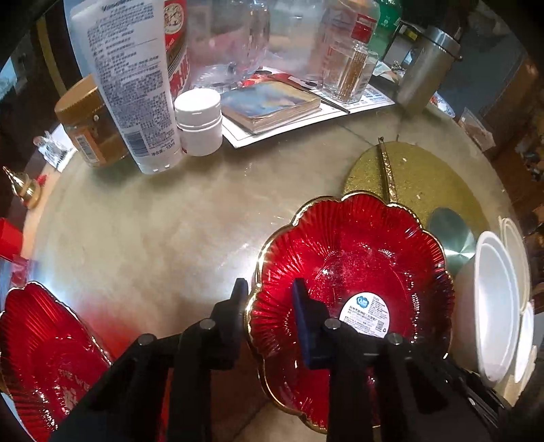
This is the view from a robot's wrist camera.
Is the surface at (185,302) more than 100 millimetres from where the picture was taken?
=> yep
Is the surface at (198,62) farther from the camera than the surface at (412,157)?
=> nope
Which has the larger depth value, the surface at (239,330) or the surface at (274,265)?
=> the surface at (274,265)
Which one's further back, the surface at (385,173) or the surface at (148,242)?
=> the surface at (385,173)
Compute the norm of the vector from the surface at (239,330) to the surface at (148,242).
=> 124 millimetres
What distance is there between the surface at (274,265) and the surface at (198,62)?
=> 224 millimetres
